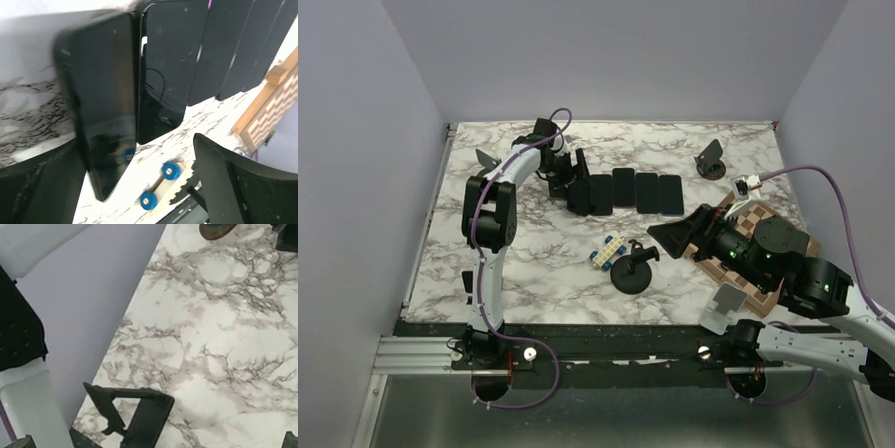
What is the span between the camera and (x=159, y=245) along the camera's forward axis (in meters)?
0.88

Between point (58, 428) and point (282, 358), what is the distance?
29.5 cm

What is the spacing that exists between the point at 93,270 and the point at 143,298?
0.11 meters

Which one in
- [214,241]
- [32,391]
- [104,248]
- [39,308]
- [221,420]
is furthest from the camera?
[104,248]

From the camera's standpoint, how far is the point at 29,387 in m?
0.46

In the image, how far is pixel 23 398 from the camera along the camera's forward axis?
1.502 feet

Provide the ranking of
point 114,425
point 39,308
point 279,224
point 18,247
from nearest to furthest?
point 18,247 → point 279,224 → point 114,425 → point 39,308

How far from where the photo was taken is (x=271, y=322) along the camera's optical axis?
23.13 inches

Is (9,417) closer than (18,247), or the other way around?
(18,247)

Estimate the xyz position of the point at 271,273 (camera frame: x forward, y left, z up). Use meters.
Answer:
(0.629, -0.179, 0.090)

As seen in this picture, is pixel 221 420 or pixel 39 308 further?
pixel 39 308

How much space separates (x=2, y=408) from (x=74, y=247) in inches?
17.10

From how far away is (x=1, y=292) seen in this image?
0.42 m

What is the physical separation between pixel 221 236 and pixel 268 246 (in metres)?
0.11

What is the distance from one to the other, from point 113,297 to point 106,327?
63 mm

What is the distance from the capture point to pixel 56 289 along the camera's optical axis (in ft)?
2.70

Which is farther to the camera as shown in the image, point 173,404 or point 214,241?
point 214,241

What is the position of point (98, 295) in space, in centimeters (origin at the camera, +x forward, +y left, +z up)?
(87.4, 9.9, 7.9)

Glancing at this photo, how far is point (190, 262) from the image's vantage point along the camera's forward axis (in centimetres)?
78.3

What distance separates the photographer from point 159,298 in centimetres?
80.2

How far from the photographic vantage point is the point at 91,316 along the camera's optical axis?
87.1cm

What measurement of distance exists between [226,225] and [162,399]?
31.4 centimetres

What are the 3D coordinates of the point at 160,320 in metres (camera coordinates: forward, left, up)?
(0.771, -0.021, 0.027)
